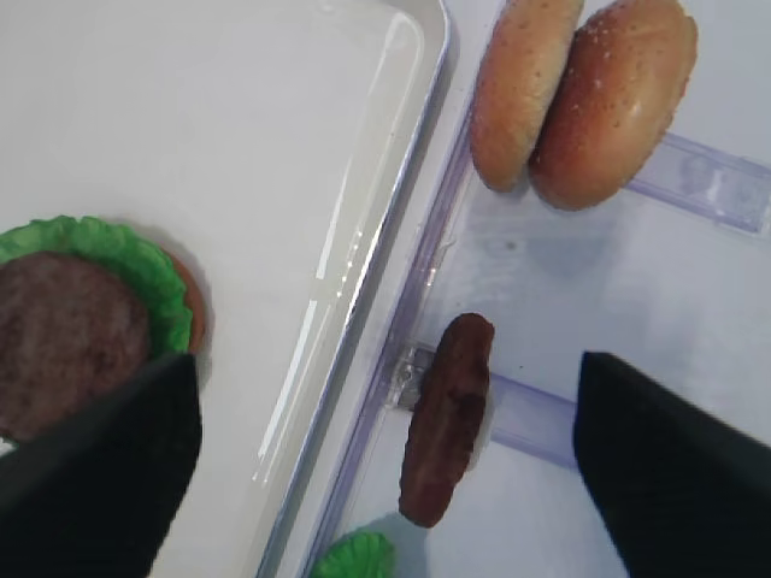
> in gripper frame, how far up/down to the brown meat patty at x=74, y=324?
Down by 52 millimeters
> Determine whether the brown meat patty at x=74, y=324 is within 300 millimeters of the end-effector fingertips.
Yes
